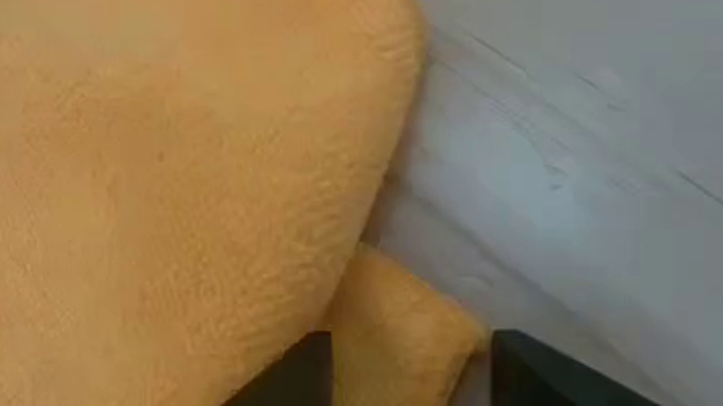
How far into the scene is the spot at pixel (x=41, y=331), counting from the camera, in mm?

126 mm.

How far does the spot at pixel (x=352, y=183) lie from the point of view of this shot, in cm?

11.6 cm.

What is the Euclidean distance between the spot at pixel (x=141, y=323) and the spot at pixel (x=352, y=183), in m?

0.047 m.

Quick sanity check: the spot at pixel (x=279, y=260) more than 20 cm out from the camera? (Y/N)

N.

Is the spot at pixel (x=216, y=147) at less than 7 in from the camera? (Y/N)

Y.

